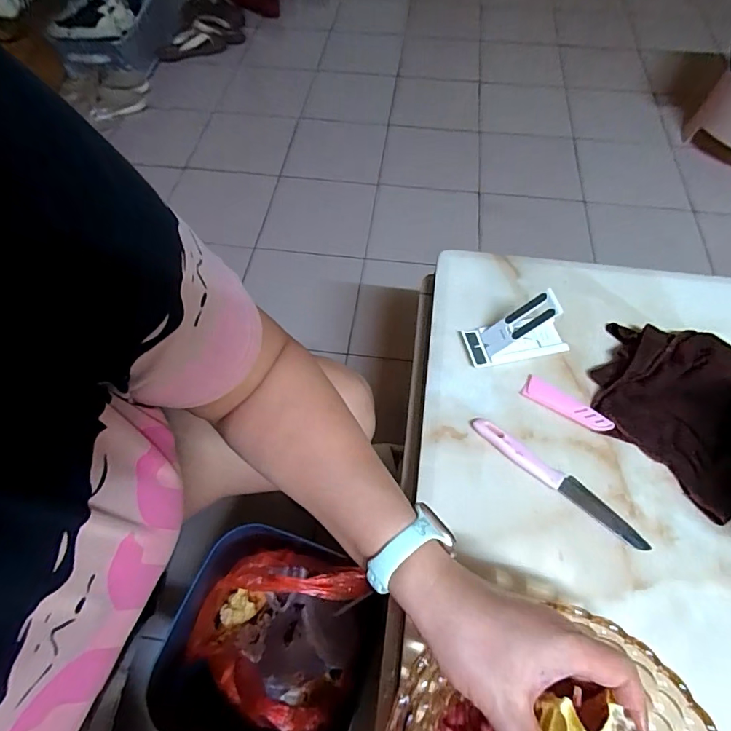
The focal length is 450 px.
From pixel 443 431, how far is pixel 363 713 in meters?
0.53

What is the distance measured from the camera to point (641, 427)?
47.8 centimetres

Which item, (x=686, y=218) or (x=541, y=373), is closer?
(x=541, y=373)

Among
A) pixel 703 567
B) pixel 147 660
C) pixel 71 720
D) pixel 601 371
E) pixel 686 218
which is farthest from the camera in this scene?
pixel 686 218

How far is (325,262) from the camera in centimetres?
115.7

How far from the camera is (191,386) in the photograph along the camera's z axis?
0.30 meters

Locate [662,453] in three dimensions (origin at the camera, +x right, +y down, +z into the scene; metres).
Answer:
(0.310, 0.092, 0.469)

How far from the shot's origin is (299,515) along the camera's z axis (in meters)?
0.77

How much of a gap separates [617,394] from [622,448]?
59 mm

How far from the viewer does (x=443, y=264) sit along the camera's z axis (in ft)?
1.98

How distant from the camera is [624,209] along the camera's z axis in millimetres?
1296

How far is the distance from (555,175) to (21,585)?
1.54 metres

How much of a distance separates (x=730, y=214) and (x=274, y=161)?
1331 mm

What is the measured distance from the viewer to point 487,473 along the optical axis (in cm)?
46.3

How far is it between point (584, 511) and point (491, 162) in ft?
4.38

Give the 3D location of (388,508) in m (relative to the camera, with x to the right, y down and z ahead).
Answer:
(0.016, 0.098, 0.308)

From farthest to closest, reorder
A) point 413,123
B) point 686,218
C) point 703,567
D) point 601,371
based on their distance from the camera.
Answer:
1. point 413,123
2. point 686,218
3. point 601,371
4. point 703,567

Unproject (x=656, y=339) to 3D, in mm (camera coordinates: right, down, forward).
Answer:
(336, -30, 518)

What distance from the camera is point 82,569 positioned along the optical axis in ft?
0.77

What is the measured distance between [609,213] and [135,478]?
143.5 cm

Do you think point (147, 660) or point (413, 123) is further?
point (413, 123)

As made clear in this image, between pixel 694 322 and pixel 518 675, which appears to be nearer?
pixel 518 675

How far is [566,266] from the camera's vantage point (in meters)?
0.60
